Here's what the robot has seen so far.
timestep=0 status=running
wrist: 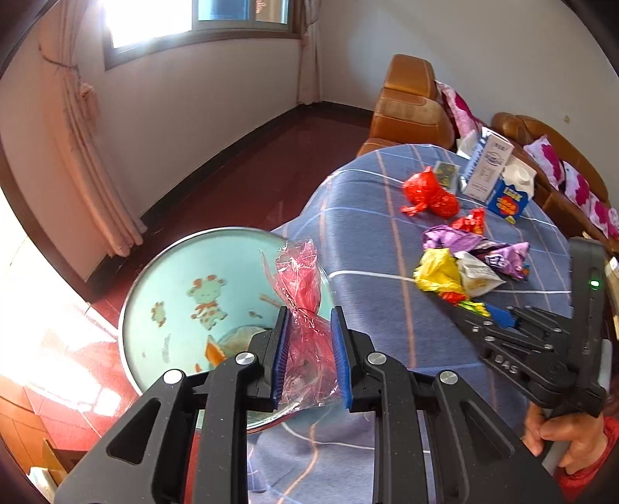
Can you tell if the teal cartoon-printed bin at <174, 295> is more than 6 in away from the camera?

yes

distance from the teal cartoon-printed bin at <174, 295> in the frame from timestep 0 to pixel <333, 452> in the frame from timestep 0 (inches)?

~10.4 in

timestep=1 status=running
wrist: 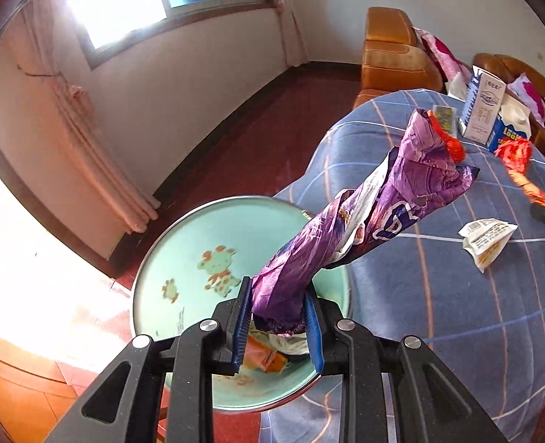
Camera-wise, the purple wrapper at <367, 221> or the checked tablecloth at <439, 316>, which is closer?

the purple wrapper

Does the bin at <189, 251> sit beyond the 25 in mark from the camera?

no

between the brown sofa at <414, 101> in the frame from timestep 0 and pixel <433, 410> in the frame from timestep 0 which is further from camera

the brown sofa at <414, 101> in the frame from timestep 0

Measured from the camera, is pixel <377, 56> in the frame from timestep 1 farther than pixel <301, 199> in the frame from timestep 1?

yes

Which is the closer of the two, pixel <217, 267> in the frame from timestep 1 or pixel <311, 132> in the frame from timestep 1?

pixel <217, 267> in the frame from timestep 1

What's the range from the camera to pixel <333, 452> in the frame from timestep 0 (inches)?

~7.0 in

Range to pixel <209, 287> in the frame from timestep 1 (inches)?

~12.9 in

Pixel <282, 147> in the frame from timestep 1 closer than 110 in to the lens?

yes

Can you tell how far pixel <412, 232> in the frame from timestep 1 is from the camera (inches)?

~6.9 in

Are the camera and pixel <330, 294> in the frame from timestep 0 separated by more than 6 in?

yes

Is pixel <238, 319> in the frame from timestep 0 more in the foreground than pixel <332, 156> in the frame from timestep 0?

yes

